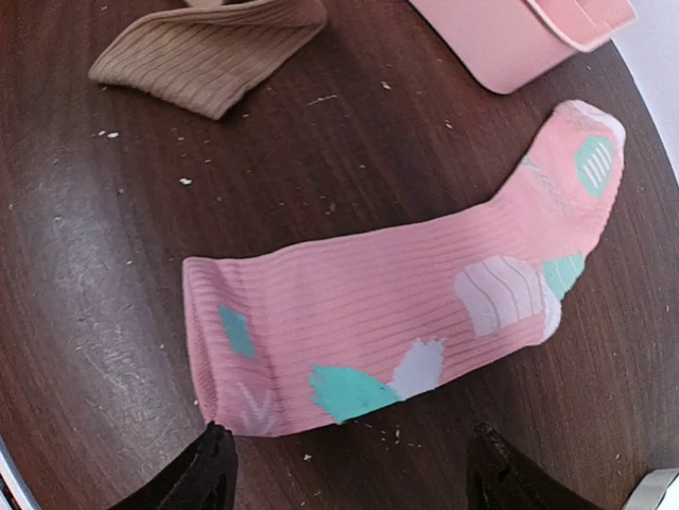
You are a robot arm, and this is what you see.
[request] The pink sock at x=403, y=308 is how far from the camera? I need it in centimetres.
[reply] 16.4 centimetres
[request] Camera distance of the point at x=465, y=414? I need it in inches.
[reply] 7.5 inches
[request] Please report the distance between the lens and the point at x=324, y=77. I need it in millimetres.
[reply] 195 millimetres
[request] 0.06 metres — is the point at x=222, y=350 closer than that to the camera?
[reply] nope
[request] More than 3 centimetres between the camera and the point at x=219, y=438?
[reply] yep
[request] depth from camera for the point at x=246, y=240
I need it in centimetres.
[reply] 16.9 centimetres
